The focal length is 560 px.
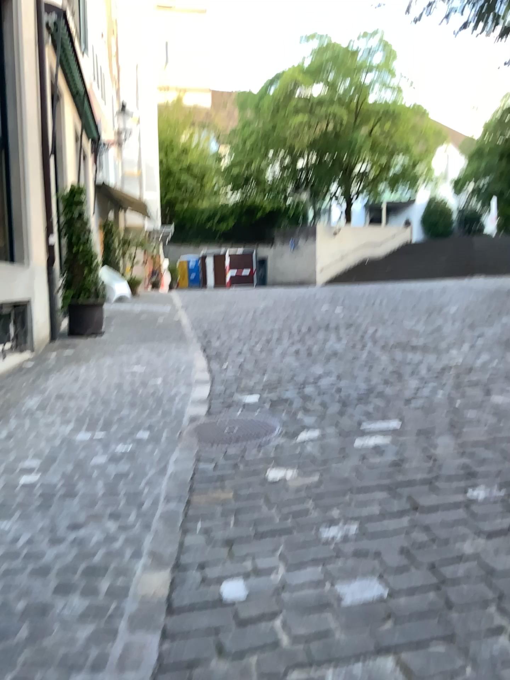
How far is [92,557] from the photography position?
2.42 m

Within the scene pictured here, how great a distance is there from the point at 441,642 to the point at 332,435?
7.15 feet

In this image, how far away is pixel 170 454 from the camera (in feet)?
12.2

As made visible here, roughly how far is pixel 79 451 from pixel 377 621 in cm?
234

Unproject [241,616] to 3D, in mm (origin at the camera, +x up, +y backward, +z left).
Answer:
(-1019, -2025, 44)

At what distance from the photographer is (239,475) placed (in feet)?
11.0

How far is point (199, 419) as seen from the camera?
4.59m

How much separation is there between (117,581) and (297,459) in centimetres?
158

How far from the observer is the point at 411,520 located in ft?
8.86

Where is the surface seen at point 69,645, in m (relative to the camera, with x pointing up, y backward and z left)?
(-1.04, -1.88, 0.62)

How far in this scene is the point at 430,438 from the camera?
12.5 ft

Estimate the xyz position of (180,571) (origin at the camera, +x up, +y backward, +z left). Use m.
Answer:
(-0.99, -2.33, 0.30)

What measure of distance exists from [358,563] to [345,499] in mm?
622

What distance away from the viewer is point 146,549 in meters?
2.50

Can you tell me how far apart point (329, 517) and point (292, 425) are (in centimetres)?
161

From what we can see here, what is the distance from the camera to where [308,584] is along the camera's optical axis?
2201 millimetres

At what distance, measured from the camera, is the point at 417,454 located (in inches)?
140
